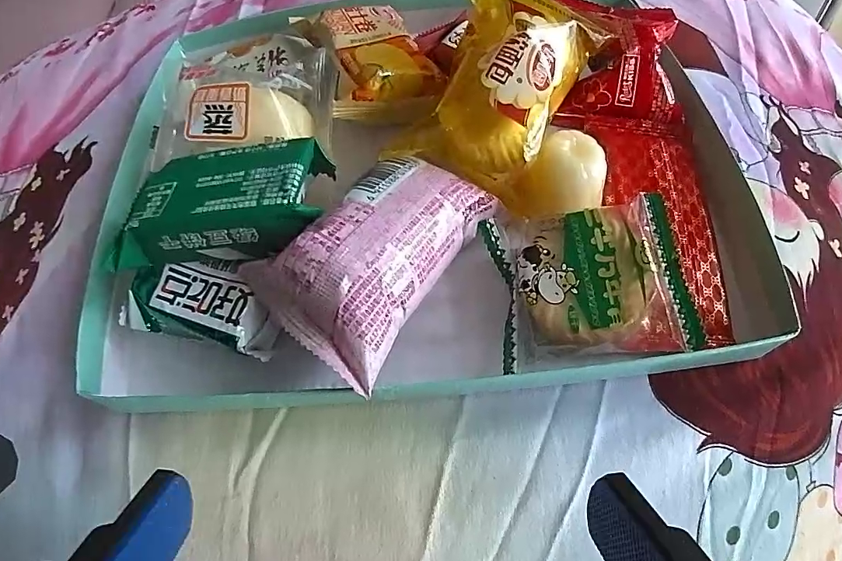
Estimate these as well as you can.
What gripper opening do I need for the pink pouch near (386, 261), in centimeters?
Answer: 4.4 cm
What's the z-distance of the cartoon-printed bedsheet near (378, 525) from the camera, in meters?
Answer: 0.160 m
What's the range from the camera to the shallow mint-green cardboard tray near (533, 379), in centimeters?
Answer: 15.0 cm
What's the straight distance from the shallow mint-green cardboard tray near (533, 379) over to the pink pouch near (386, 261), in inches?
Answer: 2.4 in
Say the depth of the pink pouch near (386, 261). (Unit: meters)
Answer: 0.149 m
